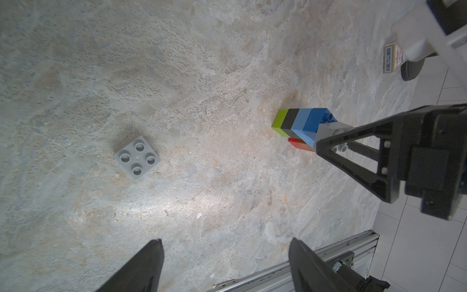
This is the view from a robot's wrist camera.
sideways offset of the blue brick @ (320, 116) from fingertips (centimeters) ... 12.3 to the right
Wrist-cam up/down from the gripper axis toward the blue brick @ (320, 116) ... up
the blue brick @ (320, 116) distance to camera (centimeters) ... 21.5
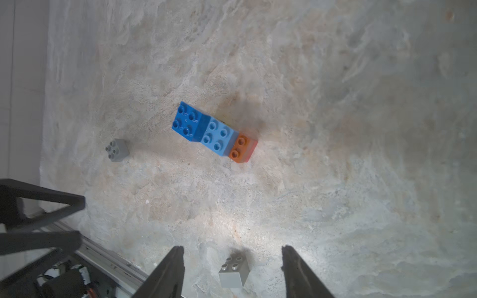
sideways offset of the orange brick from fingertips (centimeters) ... 1.6 to the right
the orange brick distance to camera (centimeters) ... 20.3
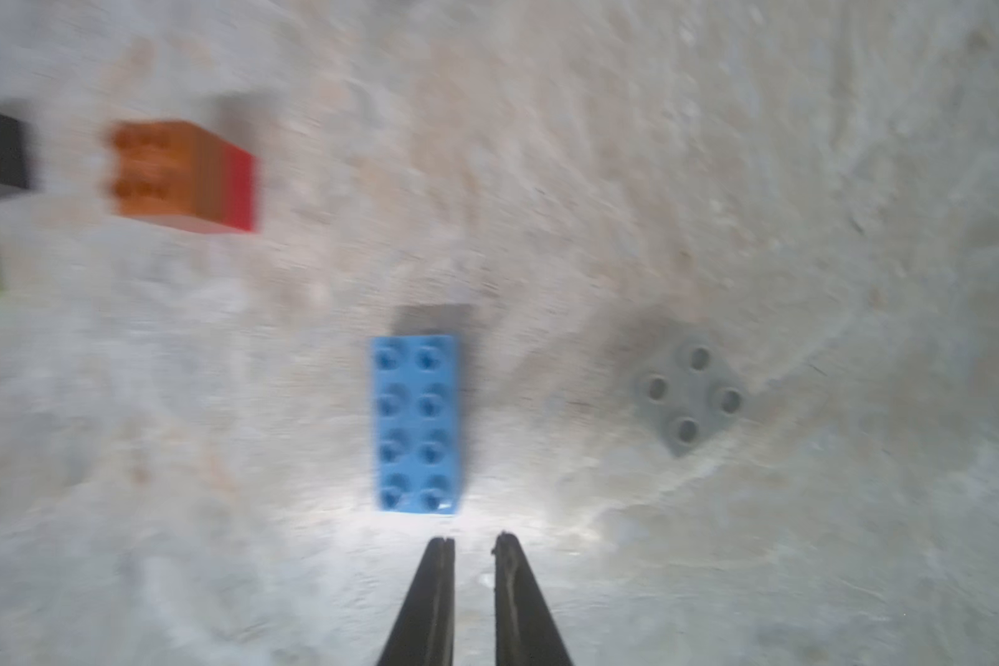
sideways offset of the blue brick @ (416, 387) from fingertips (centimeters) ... 2.2 to the left
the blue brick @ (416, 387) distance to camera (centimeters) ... 15.8
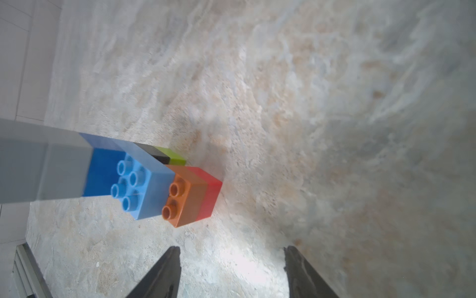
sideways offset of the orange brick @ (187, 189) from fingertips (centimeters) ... 3.0 to the left
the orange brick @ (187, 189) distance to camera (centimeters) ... 11.2
